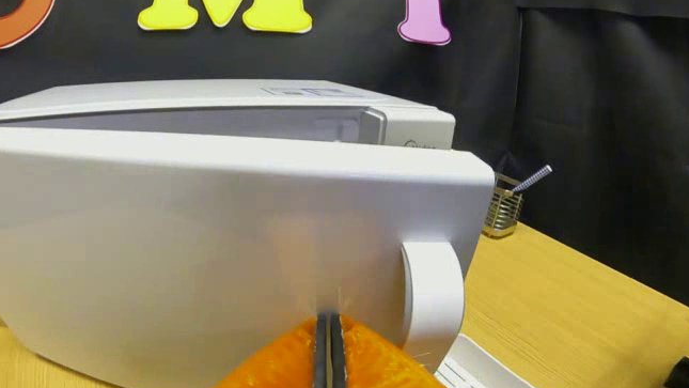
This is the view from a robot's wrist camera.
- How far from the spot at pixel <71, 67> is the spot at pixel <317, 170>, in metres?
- 0.584 metres
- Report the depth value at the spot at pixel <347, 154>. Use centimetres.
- 12.3 centimetres
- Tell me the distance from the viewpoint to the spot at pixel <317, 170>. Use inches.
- 4.6 inches
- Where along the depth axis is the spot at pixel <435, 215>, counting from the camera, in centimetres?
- 12.9 centimetres
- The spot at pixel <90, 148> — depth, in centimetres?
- 10.3 centimetres
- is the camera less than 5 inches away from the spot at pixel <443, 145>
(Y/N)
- N
